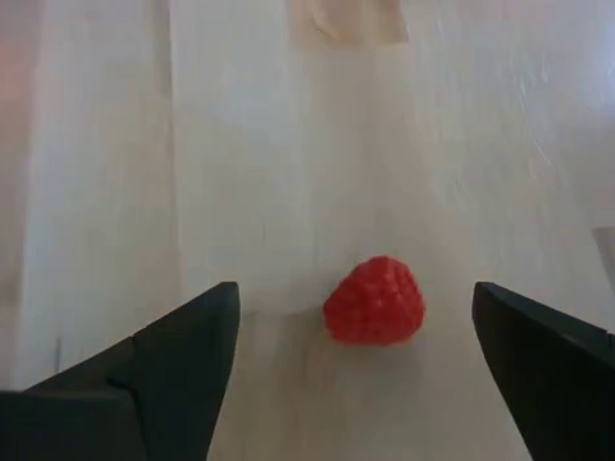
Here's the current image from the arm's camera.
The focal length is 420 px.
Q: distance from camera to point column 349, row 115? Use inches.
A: That's 6.1 inches.
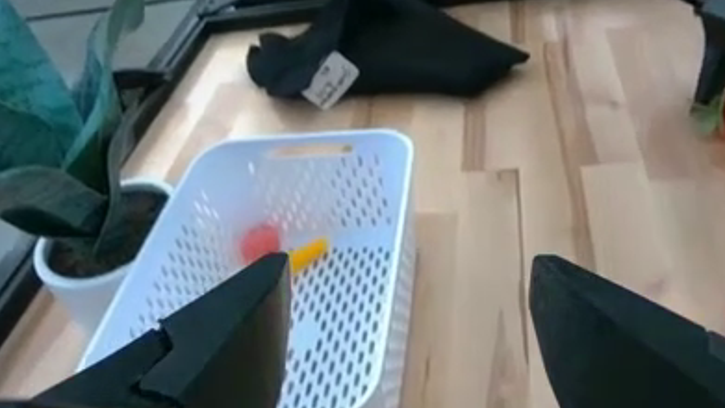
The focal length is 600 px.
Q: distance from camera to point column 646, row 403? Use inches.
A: That's 2.9 inches.
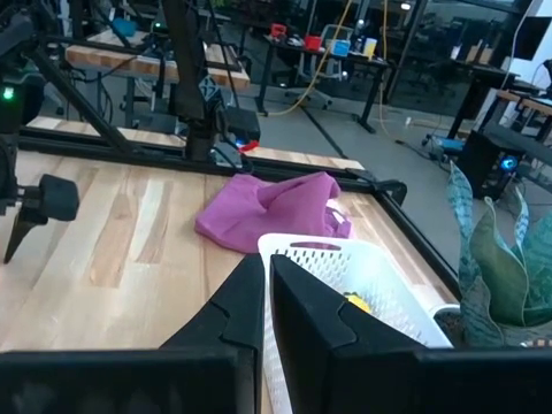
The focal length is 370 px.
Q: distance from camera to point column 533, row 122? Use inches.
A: That's 146.2 inches.
